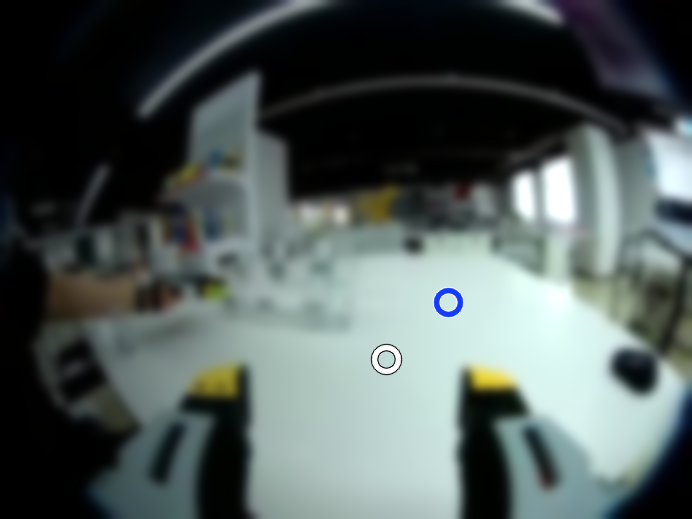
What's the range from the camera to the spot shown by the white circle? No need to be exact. Looks like 30 cm.
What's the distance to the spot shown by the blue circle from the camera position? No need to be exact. 49 cm.
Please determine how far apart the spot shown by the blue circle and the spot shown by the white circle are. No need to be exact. Approximately 26 cm.
